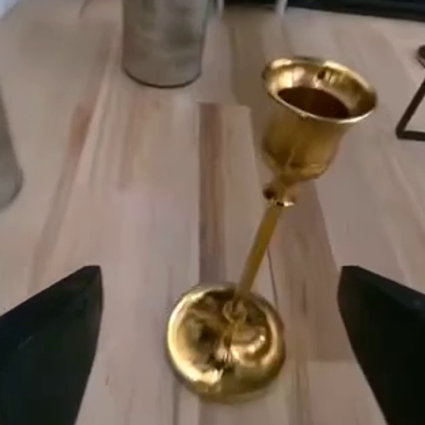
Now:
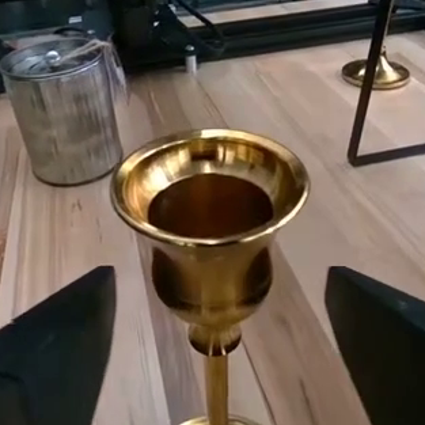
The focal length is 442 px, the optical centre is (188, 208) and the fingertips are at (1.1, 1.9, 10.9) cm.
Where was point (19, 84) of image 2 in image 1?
out of view
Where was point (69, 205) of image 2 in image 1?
[149, 102]
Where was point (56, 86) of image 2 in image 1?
out of view
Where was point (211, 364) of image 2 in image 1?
[270, 214]
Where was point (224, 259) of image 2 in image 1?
[314, 130]
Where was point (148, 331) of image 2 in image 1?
[194, 215]
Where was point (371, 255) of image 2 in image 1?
[387, 209]
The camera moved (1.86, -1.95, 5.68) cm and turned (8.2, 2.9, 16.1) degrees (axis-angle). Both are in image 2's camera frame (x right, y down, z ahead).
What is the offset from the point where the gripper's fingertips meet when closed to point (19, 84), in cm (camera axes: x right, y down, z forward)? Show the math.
Same point in image 1: out of view, so can't triangulate
Depth by eye ≈ 31.1 cm
Right of the camera = (x - centre x) × depth / focal length = (19 - 188) × 31.1 / 442 = -11.9 cm
Down from the camera = (y - centre y) × depth / focal length = (84 - 208) × 31.1 / 442 = -8.7 cm
Offset = (right, down, depth) - fingertips = (-11.9, -8.7, 31.1) - (1.1, 1.9, 10.9) = (-13.0, -10.6, 20.2) cm
Between the fingers? no
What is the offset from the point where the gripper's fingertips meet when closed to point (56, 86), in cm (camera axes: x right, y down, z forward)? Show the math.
Same point in image 1: out of view, so can't triangulate
Depth by eye ≈ 30.7 cm
Right of the camera = (x - centre x) × depth / focal length = (56 - 188) × 30.7 / 442 = -9.2 cm
Down from the camera = (y - centre y) × depth / focal length = (86 - 208) × 30.7 / 442 = -8.5 cm
Offset = (right, down, depth) - fingertips = (-9.2, -8.5, 30.7) - (1.1, 1.9, 10.9) = (-10.3, -10.4, 19.8) cm
Between the fingers? no
